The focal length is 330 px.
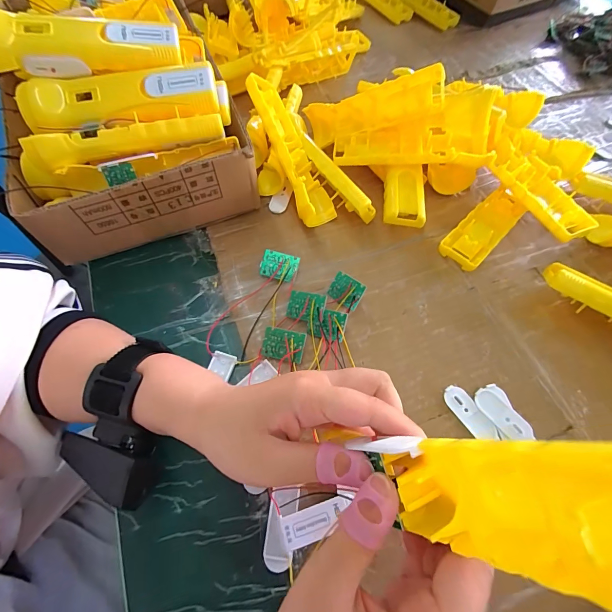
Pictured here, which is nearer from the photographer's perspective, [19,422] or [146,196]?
[19,422]

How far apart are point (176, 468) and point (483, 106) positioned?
1.374 ft

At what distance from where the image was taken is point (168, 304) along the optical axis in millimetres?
320

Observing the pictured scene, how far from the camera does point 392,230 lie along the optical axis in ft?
1.186

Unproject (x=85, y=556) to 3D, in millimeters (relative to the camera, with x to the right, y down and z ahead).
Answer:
(-204, 231, 308)

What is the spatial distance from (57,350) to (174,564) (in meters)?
0.169

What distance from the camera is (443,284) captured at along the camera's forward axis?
33.2cm

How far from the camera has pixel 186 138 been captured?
30.0 cm

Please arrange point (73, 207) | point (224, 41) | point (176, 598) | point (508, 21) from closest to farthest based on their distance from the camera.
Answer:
point (176, 598) < point (73, 207) < point (224, 41) < point (508, 21)

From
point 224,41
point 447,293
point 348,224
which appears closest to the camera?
point 447,293

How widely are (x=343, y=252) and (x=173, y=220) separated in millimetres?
175

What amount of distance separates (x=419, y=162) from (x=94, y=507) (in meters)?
0.494

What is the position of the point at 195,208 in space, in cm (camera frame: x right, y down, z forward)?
(-11.0, -9.7, 33.1)

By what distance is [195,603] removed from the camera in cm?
21.9

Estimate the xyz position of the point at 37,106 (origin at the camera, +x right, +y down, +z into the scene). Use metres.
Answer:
(-0.229, -0.170, 0.284)

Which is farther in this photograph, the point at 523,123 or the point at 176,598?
the point at 523,123

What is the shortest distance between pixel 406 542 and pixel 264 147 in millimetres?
398

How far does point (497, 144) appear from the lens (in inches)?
15.02

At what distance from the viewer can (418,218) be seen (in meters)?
0.339

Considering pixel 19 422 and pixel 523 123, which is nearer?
pixel 19 422

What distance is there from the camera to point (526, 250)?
35.7 centimetres

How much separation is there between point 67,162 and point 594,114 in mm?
663

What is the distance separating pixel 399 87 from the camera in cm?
34.3
